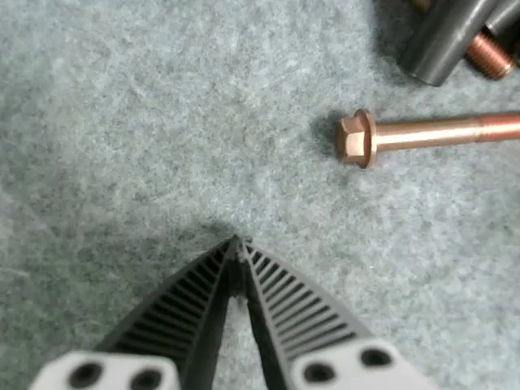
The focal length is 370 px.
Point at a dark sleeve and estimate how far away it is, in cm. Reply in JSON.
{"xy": [442, 36], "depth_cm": 11.4}
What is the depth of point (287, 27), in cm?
13.5
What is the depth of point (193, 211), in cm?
13.4
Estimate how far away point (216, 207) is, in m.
0.13
